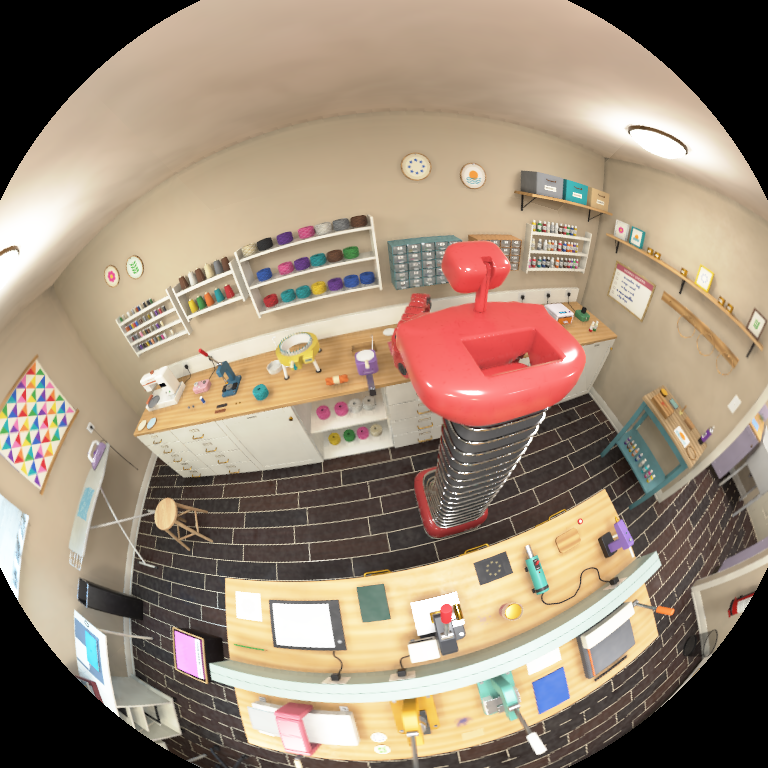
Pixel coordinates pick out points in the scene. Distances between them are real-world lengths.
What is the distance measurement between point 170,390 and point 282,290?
1236 mm

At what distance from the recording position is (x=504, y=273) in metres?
0.630

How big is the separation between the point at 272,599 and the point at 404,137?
2466mm

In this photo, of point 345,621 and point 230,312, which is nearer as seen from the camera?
point 345,621

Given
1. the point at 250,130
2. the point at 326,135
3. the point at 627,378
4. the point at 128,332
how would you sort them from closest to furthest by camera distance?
the point at 250,130 → the point at 326,135 → the point at 128,332 → the point at 627,378

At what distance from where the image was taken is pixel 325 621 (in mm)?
647

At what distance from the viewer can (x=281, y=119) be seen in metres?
0.738

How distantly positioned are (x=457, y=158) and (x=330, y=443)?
239.5 cm

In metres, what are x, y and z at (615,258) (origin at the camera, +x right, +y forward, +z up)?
(2.122, 1.462, 1.150)

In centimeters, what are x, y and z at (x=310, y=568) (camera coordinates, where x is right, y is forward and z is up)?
(-53.5, 147.8, -134.2)

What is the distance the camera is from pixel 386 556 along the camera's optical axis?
152.1cm

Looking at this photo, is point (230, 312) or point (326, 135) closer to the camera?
point (326, 135)

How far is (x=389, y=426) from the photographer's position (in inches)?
78.58

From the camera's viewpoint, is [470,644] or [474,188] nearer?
[470,644]

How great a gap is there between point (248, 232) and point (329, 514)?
2.106 meters

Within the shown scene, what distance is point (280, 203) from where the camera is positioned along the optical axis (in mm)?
1227

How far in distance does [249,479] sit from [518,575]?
2230 millimetres

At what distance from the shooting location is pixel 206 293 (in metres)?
1.447

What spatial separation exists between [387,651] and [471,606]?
35.0 centimetres

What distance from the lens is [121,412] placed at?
182.1cm

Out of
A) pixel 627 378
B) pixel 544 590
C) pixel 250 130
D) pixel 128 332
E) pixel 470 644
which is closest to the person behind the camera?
pixel 470 644

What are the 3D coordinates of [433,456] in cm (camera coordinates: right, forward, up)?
(41.4, 206.3, -60.7)

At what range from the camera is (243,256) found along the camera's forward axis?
1.349 metres
